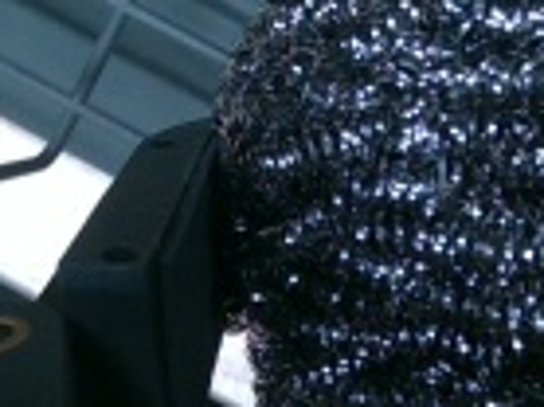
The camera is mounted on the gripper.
> Camera-to-pixel (416, 131) range?
Pixel (416, 131) sits about 0.069 meters away.
> How far is the steel-wool scourer near (440, 158) from where the picture was taken?
0.069 meters, roughly.
> What's the 3D distance the steel-wool scourer near (440, 158) to pixel (326, 342)?
It comes to 0.019 meters.
> If I'm looking through this camera, how far away is pixel (41, 322)?
I'd say 0.071 meters.
> What is the depth value of pixel (303, 103)?
0.074 meters or so.
> distance from camera to pixel (326, 342)?
0.074 meters.
